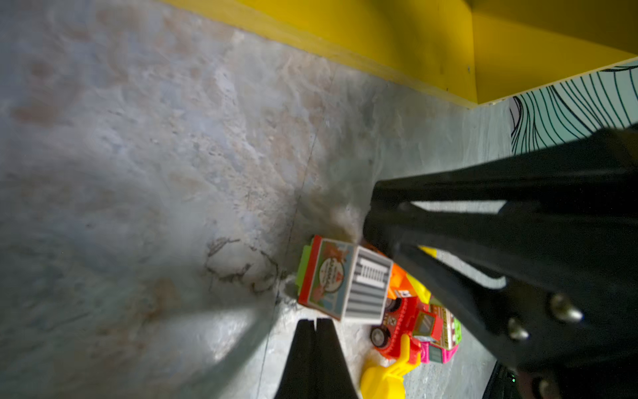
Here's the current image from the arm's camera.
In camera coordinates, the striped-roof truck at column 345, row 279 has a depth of 0.080 meters.
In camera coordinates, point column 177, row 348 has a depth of 0.078 meters.
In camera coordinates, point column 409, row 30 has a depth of 0.173 meters.
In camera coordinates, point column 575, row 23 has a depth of 0.215 meters.
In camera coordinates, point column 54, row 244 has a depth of 0.060 meters.
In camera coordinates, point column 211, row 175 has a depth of 0.087 meters.
